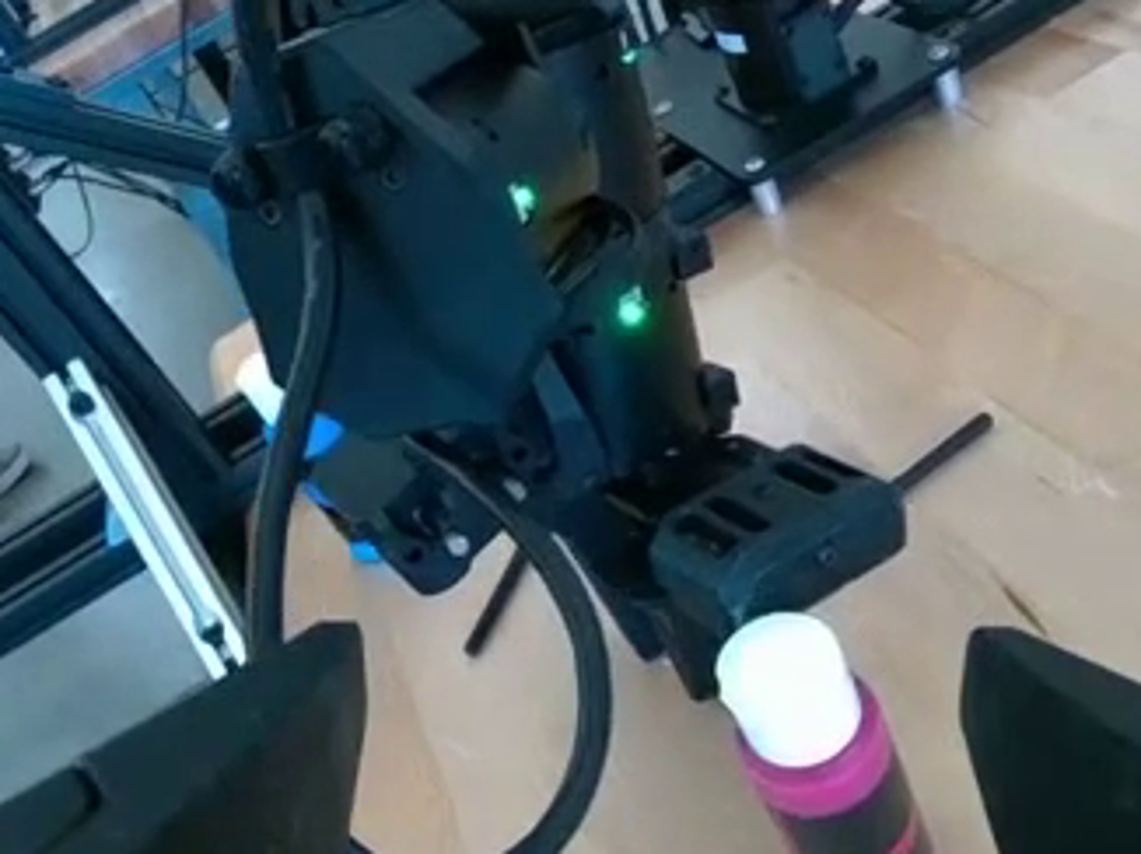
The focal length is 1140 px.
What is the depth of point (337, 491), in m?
0.307
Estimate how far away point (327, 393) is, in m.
0.237
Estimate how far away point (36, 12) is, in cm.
168.2
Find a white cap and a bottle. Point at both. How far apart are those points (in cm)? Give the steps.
White cap: at (778, 666), depth: about 23.7 cm
Bottle: at (827, 775), depth: about 24.7 cm
Offset in the image plane: about 2.8 cm
Depth offset = 24.7 - 23.7 = 1.0 cm
Distance = sqrt(offset in the image plane^2 + depth offset^2) = sqrt(2.8^2 + 1.0^2) = 3.0 cm
